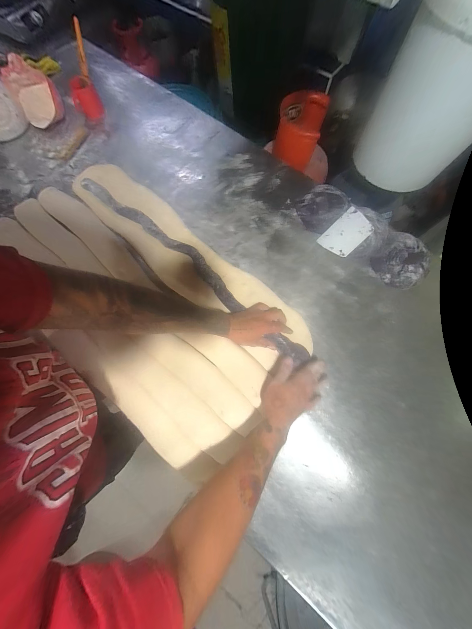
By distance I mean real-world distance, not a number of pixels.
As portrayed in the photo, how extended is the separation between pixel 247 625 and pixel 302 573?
1.07 m

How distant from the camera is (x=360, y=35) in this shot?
885mm

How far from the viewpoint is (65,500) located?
0.21 meters

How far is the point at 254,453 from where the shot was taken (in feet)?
1.16

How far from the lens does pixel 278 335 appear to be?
523 millimetres

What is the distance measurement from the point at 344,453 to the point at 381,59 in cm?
147.7

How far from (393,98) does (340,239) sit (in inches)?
13.32

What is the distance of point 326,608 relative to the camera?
422 mm

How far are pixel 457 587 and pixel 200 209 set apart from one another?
105.7cm

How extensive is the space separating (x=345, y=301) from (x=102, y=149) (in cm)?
93.5

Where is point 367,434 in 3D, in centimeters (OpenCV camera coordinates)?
(30.7, 28.1, 49.8)

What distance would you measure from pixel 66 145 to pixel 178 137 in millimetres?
381

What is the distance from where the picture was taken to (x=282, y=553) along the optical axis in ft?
1.45

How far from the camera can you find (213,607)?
3.418 feet

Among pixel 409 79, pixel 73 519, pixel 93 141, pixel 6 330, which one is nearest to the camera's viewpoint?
pixel 6 330

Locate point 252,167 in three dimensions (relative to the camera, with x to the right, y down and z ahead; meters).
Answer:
(0.054, -0.475, 0.688)

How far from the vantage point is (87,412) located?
1.083 ft

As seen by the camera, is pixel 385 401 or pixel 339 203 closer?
pixel 385 401

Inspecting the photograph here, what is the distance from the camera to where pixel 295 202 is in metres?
0.64

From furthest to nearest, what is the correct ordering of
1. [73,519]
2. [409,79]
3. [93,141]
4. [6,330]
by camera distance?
[93,141]
[409,79]
[73,519]
[6,330]

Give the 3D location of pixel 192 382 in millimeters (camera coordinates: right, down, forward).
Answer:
(-102, 160, 503)

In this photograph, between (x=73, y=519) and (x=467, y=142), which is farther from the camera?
(x=467, y=142)

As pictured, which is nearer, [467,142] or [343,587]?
[343,587]
